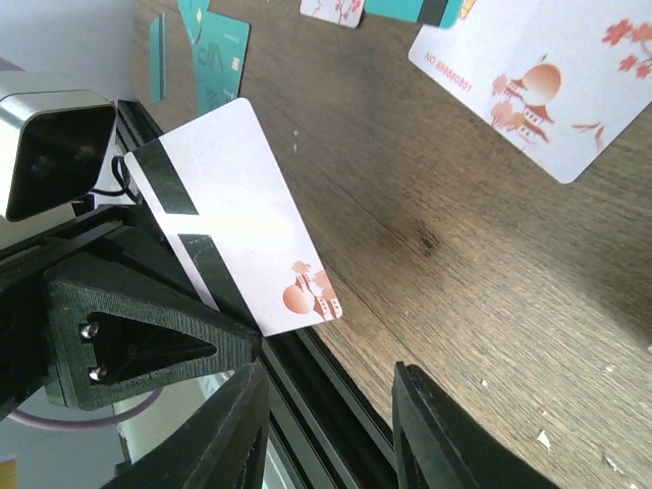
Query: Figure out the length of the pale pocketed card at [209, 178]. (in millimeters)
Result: Approximately 85 millimeters
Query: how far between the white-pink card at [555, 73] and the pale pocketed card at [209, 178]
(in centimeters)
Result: Approximately 11.7 centimeters
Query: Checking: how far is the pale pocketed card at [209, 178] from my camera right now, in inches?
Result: Approximately 5.5 inches
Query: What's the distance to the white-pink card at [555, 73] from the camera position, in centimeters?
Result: Approximately 12.0 centimeters
